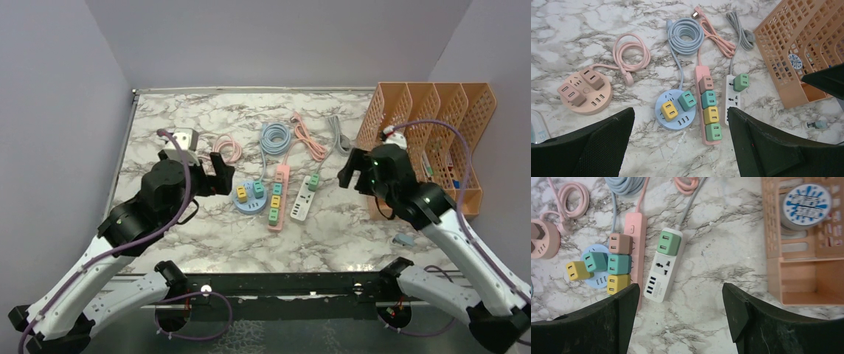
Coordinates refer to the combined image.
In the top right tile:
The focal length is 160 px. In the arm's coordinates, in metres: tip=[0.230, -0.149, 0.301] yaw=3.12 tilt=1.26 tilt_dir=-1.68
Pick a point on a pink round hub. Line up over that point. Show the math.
Pink round hub: at (599, 101)
Where the gripper would land: (656, 137)
Error right in the image ~ -0.142 m
Error up in the image ~ 0.078 m
Image right, in the arm's axes = (cos(yaw), sin(yaw)) = (cos(3.12), sin(3.12)) = (-1.000, 0.022)
Image up, in the arm's axes = (-sin(yaw), cos(yaw)) = (-0.022, -1.000)
Move = error right * image right + error up * image up = -0.142 * (-1.000, 0.022) + 0.078 * (-0.022, -1.000) = (0.140, -0.081) m
Target = tip + move = (0.230, -0.149) + (0.140, -0.081) = (0.370, -0.230) m
Distance to move = sqrt(0.140**2 + (-0.081)**2) = 0.162 m
Lined up before the move (within 0.02 m)? 0.162 >= 0.02, so no
